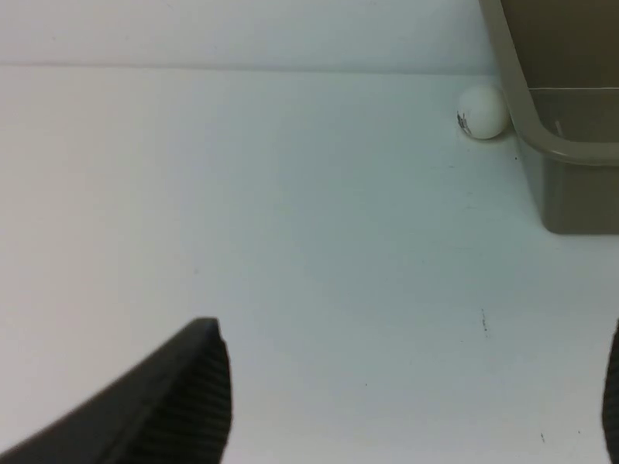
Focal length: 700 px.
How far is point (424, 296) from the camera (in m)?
0.410
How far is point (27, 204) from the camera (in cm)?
44.8
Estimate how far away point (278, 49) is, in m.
0.571
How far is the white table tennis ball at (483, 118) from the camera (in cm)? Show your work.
True size ≈ 4.0 cm
Opposite edges: (474, 85), (489, 138)
Size in pixels = sqrt((489 - 474)^2 + (138 - 85)^2) = 55 px
Distance = focal length * true size / size in pixels = 700 * 4.0 / 55 = 50.9 cm
